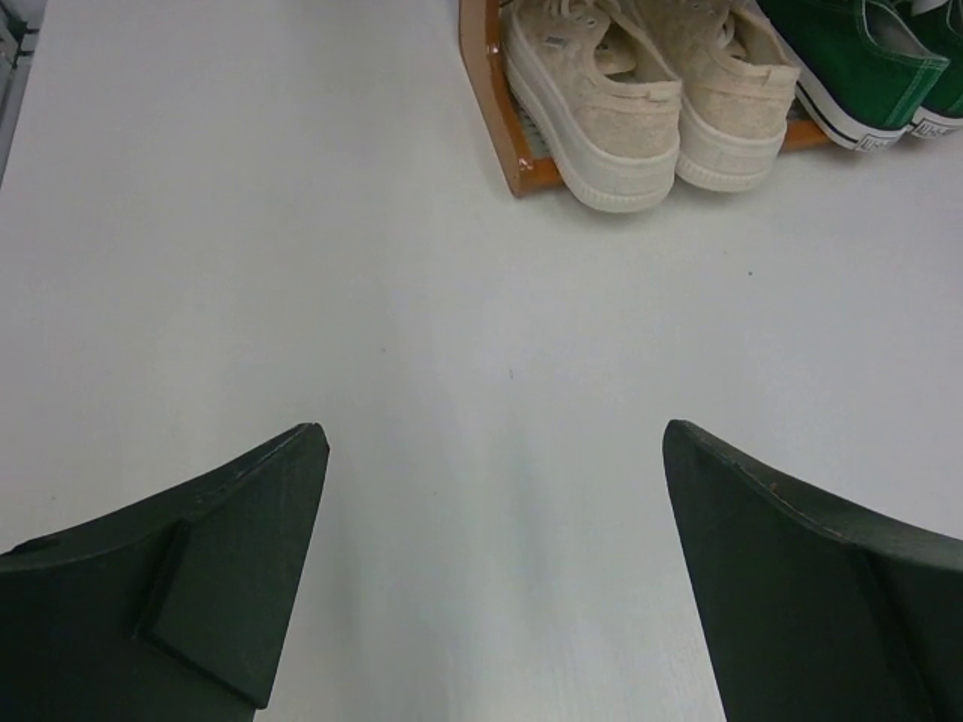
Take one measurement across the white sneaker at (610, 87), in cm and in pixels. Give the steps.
True size ≈ 9.6 cm
Edge pixels: (539, 128), (662, 58)
Apparent size = √((662 - 539)² + (128 - 58)²) = 142 px
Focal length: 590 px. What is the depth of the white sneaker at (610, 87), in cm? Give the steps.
Distance = focal length · true size / apparent size = 590 · 9.6 / 142 = 39.9 cm
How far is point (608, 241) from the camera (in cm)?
44.3
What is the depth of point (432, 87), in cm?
50.1
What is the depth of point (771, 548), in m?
0.091
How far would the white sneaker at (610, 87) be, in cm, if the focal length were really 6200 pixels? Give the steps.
Distance = focal length · true size / apparent size = 6200 · 9.6 / 142 = 419.2 cm
